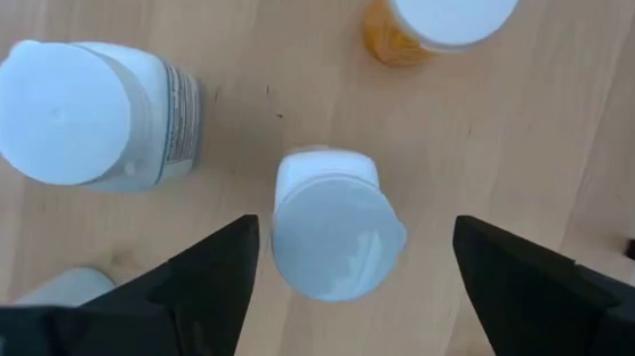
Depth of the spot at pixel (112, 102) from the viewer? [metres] 0.10
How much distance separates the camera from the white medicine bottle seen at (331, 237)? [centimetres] 11
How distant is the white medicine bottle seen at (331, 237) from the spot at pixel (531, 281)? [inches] 2
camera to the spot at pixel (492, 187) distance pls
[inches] 8
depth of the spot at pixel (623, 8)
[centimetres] 20
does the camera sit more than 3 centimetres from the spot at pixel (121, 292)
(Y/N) Y
